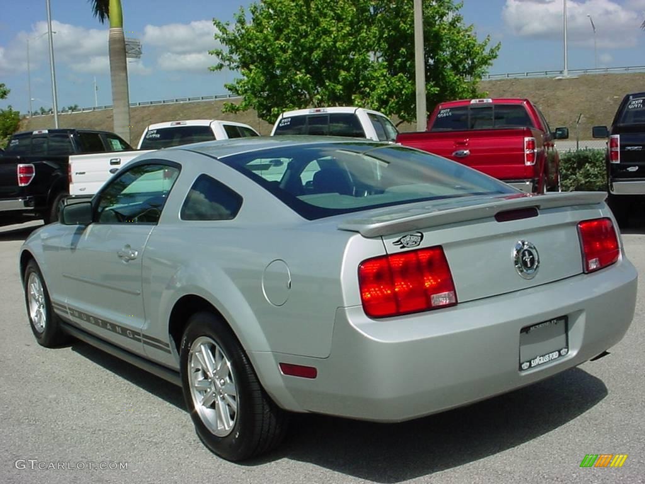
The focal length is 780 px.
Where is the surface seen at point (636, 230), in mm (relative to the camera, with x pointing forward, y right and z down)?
(12227, 4904, -182)

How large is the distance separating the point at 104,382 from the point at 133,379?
199 millimetres

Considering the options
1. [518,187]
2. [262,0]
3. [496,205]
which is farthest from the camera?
[262,0]

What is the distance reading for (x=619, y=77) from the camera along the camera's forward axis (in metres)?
76.8

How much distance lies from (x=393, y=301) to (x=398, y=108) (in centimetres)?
2131

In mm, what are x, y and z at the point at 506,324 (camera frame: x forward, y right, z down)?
(3469, 816, 364)

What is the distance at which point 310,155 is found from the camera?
457cm

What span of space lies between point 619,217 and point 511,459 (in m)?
9.31

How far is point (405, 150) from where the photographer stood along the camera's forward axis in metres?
5.09

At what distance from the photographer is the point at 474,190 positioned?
4.57 m

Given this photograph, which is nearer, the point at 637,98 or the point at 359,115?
the point at 637,98

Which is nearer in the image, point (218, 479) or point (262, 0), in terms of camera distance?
point (218, 479)

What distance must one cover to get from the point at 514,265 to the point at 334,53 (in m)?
20.3

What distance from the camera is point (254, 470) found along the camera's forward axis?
3.84 m

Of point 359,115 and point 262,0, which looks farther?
point 262,0

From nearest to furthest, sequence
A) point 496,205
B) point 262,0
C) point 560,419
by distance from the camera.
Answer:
1. point 496,205
2. point 560,419
3. point 262,0

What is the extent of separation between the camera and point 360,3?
976 inches

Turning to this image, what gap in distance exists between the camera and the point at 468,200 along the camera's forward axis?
161 inches

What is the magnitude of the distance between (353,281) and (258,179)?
42.9 inches

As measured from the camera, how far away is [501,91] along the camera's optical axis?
251ft

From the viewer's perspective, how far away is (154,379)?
555 cm

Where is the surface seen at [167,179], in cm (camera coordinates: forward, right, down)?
(487, -96, -39)

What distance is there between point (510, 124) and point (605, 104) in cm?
5963
